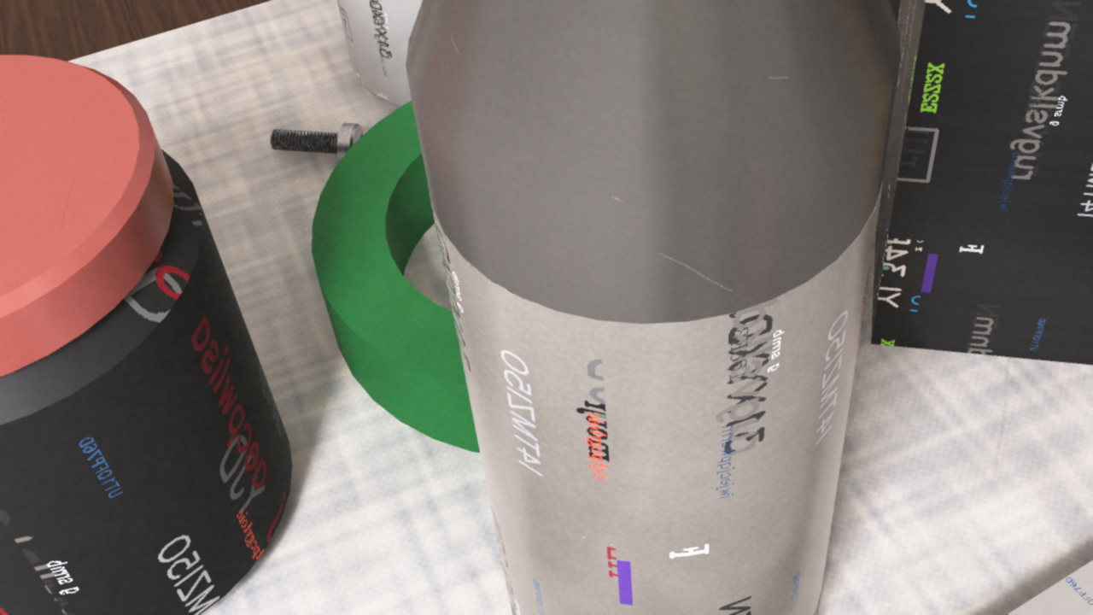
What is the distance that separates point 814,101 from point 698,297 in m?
0.027

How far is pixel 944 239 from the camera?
0.898ft

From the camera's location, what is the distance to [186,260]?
0.740 feet

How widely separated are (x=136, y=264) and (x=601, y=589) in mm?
92

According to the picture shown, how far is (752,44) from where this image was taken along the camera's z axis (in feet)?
0.451

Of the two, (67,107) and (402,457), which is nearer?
(67,107)

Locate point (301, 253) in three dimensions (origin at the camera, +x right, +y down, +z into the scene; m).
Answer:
(-0.063, -0.014, 0.338)

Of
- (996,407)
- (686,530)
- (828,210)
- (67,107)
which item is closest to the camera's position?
(828,210)

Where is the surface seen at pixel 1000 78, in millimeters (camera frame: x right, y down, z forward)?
(84, -42, 242)

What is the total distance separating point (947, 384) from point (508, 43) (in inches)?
7.25

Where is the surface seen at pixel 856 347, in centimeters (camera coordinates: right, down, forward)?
(4.6, 0.6, 19.2)

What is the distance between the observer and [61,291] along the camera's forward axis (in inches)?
7.89

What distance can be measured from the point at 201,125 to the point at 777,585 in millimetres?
235

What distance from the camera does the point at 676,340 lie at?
0.159 metres

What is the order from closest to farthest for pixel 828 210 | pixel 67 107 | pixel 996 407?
pixel 828 210 → pixel 67 107 → pixel 996 407

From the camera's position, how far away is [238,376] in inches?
9.78

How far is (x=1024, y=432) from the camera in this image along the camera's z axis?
11.14 inches

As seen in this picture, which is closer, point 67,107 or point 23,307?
point 23,307

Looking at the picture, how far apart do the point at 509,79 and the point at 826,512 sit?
0.105 meters

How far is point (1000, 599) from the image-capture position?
0.257m

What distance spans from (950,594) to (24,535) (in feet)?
0.571

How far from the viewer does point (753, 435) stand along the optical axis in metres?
0.177
